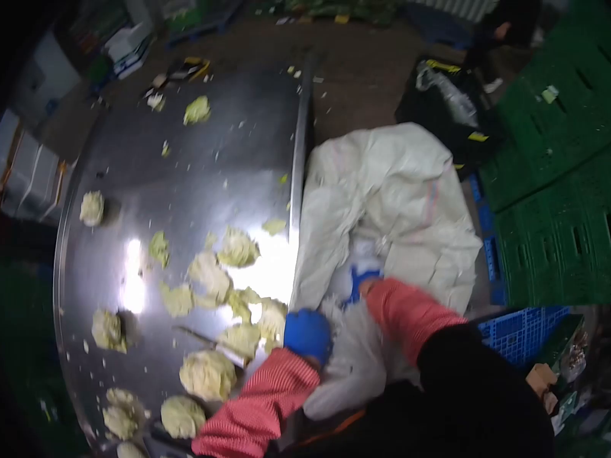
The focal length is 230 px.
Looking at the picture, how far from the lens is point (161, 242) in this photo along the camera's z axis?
20.74 inches

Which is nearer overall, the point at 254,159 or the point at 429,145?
the point at 429,145

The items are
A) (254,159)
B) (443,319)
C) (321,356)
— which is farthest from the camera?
(254,159)

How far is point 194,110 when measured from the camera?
0.64m

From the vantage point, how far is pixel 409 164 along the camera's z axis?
1.385 feet

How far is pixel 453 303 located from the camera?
1.395 feet

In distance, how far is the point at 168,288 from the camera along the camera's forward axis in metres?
0.49

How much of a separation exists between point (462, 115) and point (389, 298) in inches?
41.19

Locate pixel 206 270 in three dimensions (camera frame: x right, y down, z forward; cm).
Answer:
(-22.7, 9.1, 49.4)

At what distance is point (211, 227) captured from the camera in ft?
1.73

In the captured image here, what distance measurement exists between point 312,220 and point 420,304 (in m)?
0.26

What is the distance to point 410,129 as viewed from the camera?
0.47 metres

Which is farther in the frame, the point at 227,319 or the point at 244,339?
the point at 227,319

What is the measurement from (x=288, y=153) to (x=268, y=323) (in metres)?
0.40

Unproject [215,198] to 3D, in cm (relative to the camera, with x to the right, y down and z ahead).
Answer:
(-22.6, -7.7, 54.8)

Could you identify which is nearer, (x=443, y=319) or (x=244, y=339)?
(x=443, y=319)

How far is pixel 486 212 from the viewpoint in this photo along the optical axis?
1.08 m

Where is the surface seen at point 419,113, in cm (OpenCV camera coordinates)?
(56.9, -61.1, 100.3)

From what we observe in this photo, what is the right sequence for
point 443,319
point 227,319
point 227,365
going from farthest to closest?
point 227,319, point 227,365, point 443,319

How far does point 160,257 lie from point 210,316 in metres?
0.20

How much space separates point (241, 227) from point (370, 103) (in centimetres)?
148.5

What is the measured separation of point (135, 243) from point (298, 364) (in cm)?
56.4

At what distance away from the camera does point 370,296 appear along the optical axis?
0.45m
